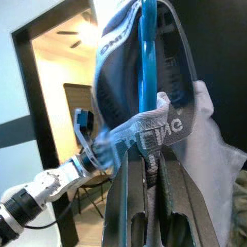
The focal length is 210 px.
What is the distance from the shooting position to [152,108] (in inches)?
3.66

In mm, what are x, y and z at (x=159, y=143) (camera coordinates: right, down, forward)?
(14, 8, 83)

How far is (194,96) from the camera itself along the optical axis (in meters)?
0.123

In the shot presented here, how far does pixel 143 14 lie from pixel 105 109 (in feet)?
0.205

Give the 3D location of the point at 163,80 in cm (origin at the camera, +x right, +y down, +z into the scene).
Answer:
(2.4, -2.6, 12.6)

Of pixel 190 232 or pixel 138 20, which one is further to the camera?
pixel 138 20

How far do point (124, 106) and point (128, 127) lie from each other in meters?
0.042

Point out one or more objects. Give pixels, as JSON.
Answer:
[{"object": "blue hanger", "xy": [147, 57]}]

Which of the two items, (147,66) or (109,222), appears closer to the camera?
(109,222)

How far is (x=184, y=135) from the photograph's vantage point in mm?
112

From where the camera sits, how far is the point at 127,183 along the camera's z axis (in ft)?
0.237

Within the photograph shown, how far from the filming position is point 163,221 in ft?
0.238

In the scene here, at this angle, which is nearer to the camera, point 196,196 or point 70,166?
point 196,196

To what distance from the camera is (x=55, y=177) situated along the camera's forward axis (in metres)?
0.392

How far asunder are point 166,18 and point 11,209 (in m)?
0.385

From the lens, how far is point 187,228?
63mm

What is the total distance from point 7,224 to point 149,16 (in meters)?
0.394

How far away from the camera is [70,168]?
0.398 meters
